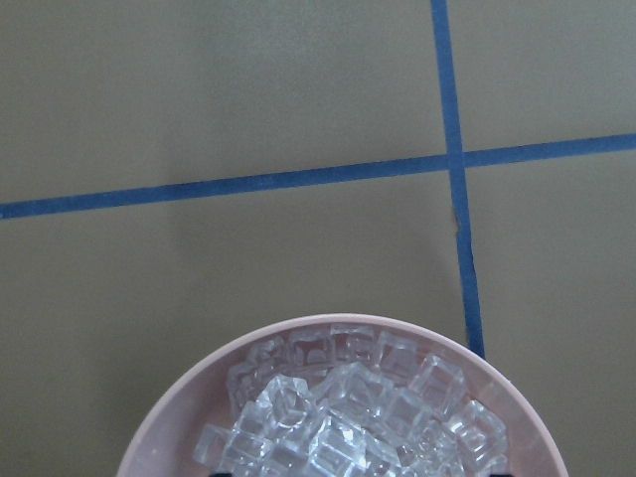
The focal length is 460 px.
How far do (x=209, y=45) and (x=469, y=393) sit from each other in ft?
0.837

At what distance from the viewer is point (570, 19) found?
0.955ft

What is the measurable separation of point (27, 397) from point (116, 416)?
58 mm

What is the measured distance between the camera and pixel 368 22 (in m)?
0.291

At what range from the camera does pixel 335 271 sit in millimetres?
291

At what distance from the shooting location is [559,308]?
293mm

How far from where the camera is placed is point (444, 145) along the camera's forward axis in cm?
29.1

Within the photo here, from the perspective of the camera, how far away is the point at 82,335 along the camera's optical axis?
0.954 feet

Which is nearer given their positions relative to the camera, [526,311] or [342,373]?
[342,373]

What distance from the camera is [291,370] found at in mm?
241

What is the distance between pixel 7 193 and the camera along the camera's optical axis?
0.290 m

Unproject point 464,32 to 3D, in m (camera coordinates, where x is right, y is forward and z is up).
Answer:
(0.092, 0.291, 0.130)

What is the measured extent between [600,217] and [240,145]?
9.18 inches

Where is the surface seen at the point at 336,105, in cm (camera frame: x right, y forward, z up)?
(1.1, 29.1, 8.3)

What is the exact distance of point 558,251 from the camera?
0.959 ft

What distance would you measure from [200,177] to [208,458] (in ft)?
0.541

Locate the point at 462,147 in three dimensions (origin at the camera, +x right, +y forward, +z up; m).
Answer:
(0.091, 0.291, 0.057)

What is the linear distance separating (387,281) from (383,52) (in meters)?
0.145

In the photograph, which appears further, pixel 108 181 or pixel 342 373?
pixel 108 181

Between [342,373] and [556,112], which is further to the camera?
[556,112]

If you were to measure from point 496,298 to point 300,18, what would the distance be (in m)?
0.217
